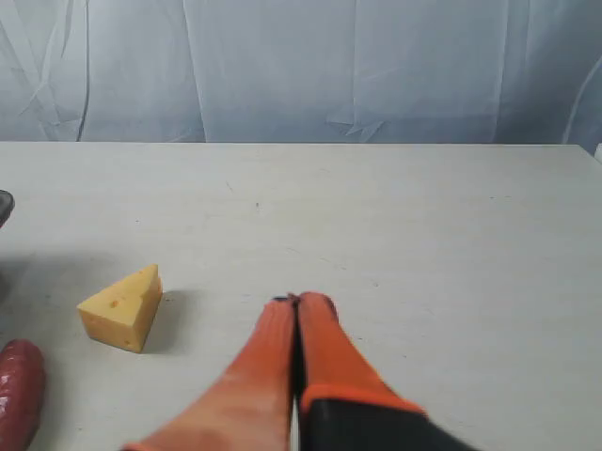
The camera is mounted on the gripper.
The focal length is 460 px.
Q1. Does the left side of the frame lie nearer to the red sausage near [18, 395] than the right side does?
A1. yes

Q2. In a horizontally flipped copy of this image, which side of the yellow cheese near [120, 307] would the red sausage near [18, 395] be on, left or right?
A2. right

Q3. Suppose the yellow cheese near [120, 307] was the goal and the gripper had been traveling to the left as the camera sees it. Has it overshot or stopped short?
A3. stopped short

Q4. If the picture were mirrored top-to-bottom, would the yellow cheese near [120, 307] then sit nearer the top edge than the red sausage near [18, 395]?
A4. no

